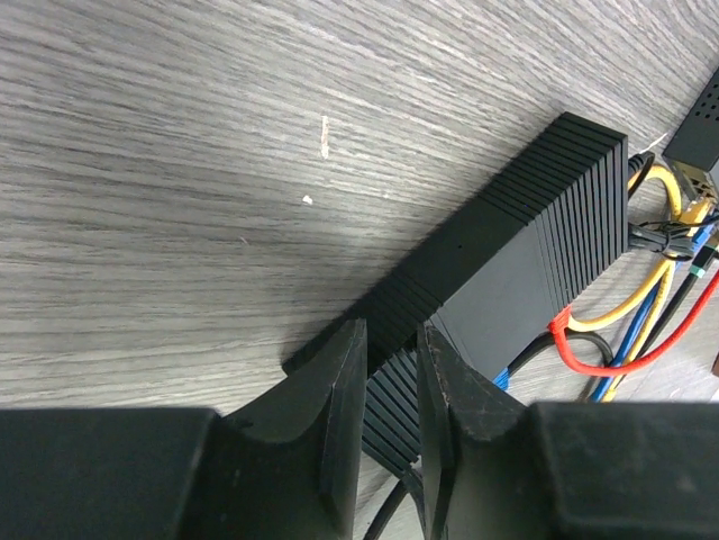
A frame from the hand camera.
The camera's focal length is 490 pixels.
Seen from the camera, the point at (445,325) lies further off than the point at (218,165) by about four centimetres.
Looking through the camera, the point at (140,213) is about eleven centimetres away.
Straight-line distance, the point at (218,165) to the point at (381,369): eight centimetres.
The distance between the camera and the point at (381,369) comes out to fifteen centimetres.
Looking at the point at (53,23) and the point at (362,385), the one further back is the point at (362,385).
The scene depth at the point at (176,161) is eleven centimetres.
